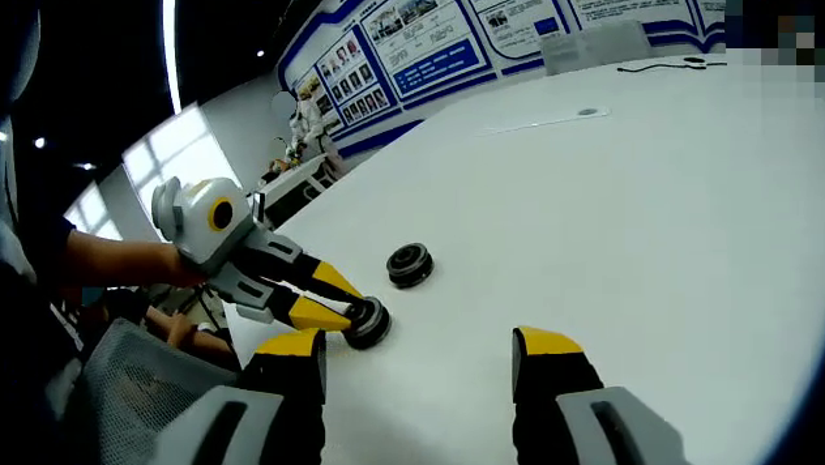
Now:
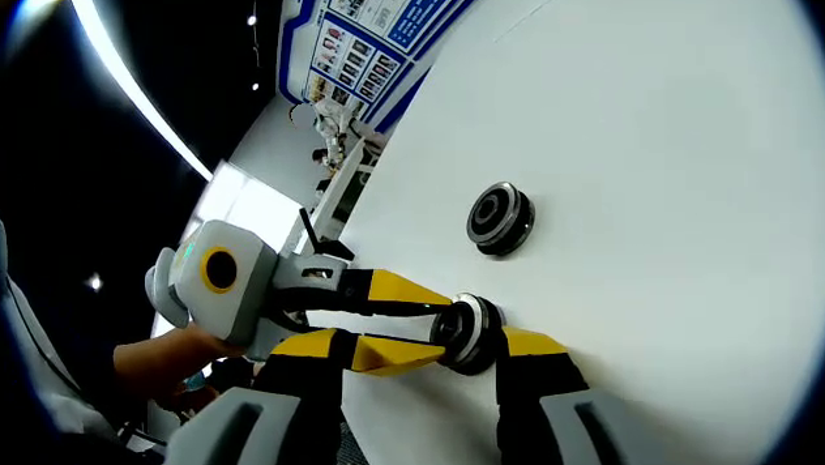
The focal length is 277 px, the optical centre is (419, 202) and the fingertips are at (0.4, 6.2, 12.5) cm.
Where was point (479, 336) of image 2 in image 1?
[372, 323]
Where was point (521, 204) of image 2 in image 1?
[426, 260]
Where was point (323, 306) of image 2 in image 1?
[275, 269]
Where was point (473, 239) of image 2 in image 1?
[388, 269]
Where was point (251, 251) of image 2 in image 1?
[243, 211]
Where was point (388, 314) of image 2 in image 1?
[317, 293]
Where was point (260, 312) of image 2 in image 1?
[228, 256]
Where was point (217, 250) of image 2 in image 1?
[225, 200]
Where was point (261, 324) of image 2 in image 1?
[227, 265]
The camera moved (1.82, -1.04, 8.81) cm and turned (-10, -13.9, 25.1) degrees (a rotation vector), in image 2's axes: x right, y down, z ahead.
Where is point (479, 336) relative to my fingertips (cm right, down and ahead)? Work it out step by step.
In image 1: (372, 323)
Lens distortion: small
Corrected for the turn = (372, 323) rotated by (10, 13.9, -25.1) degrees = (481, 265)
Parallax in y = 265 − 336 = -71 px
Pixels from centre = 265 − 202 = 63 px
Depth = (focal length × move down − pixels from centre × move ahead) ÷ parallax = (277 × (-1.04) − 63 × 8.81) ÷ (-71) = (-288.08 − 555.03) ÷ (-71) = -843.11 ÷ (-71) = 11.9 cm
Right of the camera ≈ 2.9 cm
Down from the camera ≈ 6.4 cm
From the fingertips = (right, down, depth) − fingertips = (2.9, 6.4, 11.9) − (0.4, 6.2, 12.5) = (2.5, 0.2, -0.6) cm
Between the fingers? maybe
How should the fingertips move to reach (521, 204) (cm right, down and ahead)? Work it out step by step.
In image 1: (426, 260)
Lens distortion: too large to triangulate
Depth ≈ 14.7 cm
Right of the camera ≈ 5.7 cm
Down from the camera ≈ 0.1 cm
From the fingertips = (right, down, depth) − fingertips = (5.7, 0.1, 14.7) − (0.4, 6.2, 12.5) = (5.3, -6.1, 2.2) cm
Between the fingers? no
